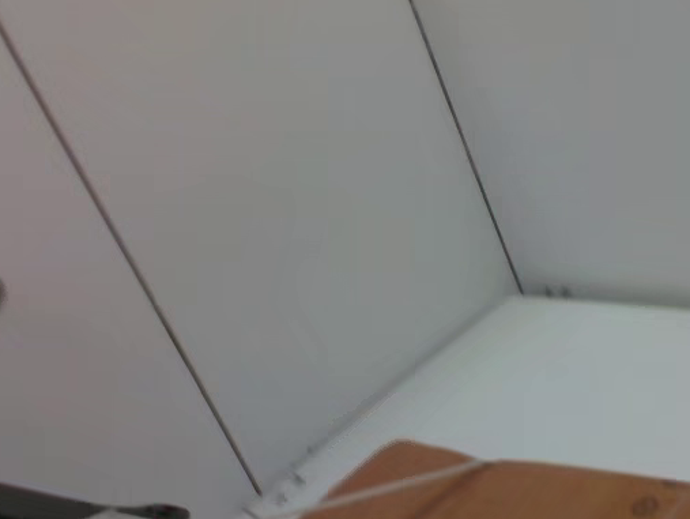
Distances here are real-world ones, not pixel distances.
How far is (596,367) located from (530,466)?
0.171 meters

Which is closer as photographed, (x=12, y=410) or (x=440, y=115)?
(x=12, y=410)

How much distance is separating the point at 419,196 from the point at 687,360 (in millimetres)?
360

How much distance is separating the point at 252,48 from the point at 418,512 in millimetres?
492

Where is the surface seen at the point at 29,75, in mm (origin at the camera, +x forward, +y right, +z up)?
(752, -284, 165)

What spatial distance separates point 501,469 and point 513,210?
39.2 cm

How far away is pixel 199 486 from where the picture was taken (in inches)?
33.98

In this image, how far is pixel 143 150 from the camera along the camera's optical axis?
81.2 cm

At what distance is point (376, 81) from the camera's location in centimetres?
94.6

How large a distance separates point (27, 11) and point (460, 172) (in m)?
0.515

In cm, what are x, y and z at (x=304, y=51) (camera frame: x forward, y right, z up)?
(89.7, -4.4, 22.4)

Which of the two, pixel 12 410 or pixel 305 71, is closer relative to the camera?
pixel 12 410

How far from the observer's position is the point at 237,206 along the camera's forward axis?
868mm

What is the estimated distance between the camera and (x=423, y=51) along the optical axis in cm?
97.7

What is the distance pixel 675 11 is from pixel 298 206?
41.1 cm

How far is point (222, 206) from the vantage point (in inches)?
33.82

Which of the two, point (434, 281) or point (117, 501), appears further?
point (434, 281)

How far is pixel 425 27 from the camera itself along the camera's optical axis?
97.2cm

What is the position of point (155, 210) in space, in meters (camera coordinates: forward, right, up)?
(0.822, -0.188, 0.049)

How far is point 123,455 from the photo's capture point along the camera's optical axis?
81.8 cm

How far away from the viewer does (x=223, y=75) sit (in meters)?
0.850
